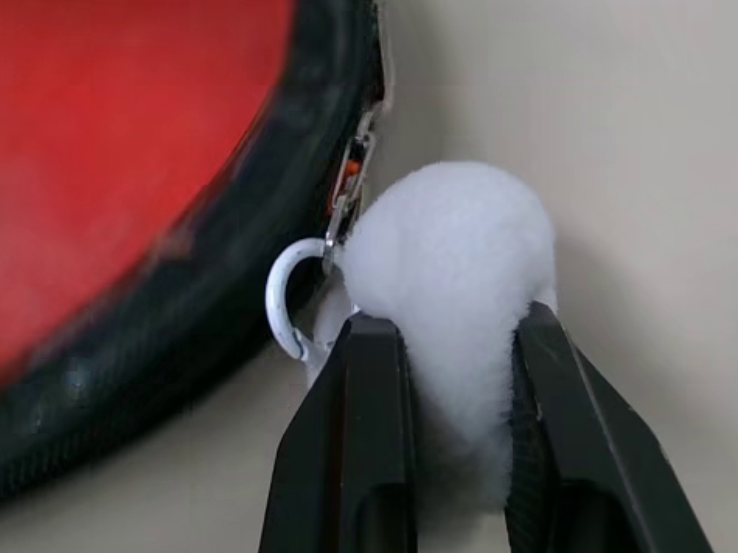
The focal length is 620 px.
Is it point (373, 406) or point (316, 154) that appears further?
point (316, 154)

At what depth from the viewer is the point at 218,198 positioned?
0.102 m

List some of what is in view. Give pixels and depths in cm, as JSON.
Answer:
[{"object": "fluffy white pompom", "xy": [454, 260], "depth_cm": 7.7}]

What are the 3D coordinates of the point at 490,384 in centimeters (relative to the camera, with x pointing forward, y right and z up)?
(7.5, 1.5, -1.3)

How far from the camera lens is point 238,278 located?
98mm

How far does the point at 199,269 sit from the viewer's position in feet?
0.321

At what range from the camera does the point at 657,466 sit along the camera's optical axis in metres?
0.065

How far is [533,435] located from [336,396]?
2.2cm

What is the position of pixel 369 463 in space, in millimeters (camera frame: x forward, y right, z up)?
(63, 0, -19)

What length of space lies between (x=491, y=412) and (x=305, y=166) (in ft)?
0.165

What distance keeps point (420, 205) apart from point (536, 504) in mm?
40

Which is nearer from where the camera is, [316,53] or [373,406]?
[373,406]

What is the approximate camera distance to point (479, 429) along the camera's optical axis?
77 mm

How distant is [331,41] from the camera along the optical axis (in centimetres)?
10.9

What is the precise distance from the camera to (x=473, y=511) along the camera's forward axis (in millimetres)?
81

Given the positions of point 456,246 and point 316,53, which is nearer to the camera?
point 456,246

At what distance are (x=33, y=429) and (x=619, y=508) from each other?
81 mm

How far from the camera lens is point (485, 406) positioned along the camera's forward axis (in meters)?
0.076
